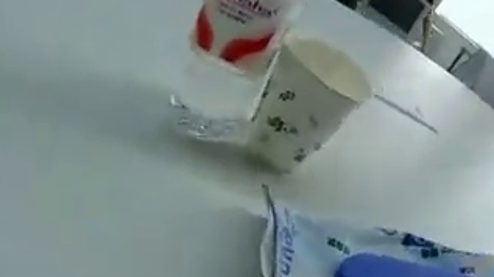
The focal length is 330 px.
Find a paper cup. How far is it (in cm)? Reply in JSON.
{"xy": [314, 89], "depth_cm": 18.9}
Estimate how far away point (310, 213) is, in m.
0.227
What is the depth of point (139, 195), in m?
0.177
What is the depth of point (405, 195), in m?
0.303
